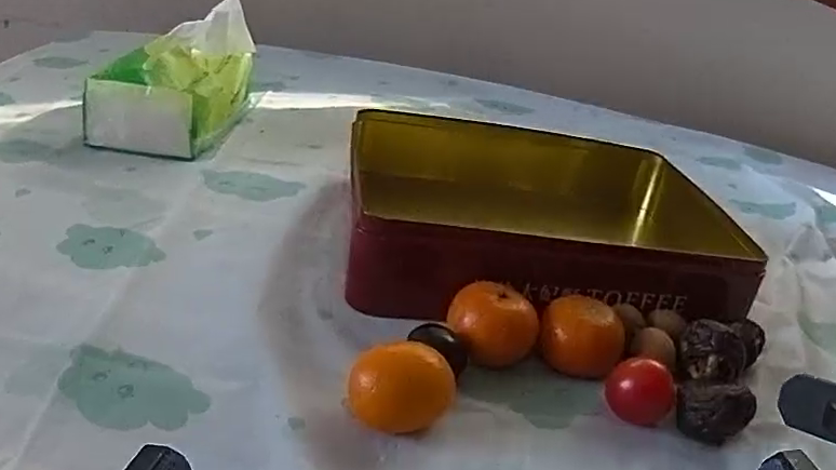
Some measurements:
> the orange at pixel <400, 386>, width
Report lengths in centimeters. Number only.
4.2
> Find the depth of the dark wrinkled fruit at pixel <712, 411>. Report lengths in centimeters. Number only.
27.0
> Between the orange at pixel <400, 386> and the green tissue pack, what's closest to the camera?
orange
